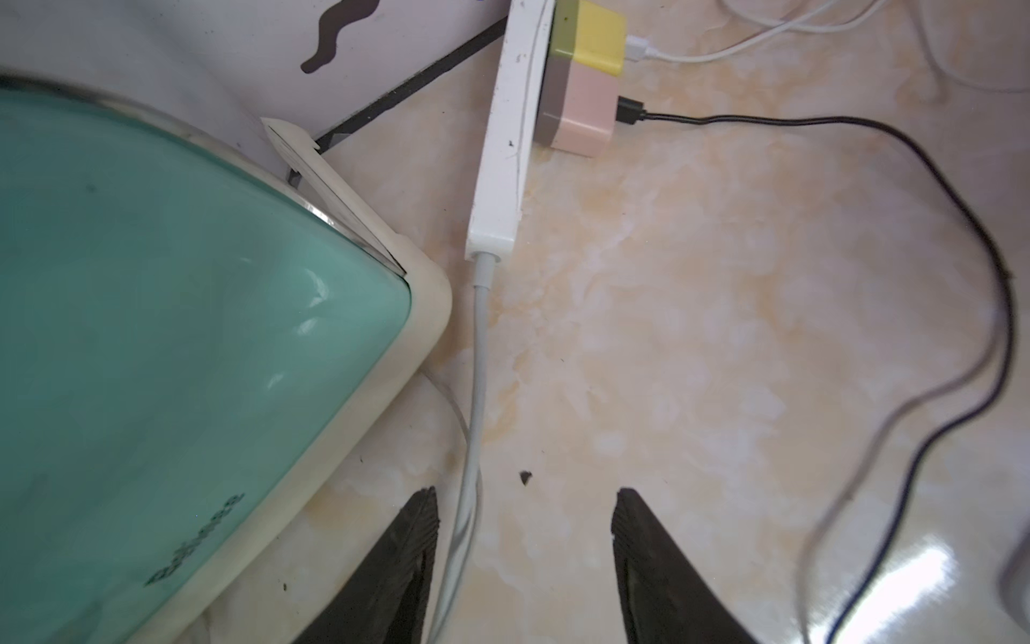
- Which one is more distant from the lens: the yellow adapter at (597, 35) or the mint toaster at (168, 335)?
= yellow adapter
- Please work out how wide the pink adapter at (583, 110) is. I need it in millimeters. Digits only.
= 44
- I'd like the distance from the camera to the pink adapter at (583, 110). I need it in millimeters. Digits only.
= 205
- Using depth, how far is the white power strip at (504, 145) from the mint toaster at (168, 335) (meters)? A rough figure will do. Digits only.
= 0.15
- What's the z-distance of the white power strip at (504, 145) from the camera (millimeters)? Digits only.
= 188
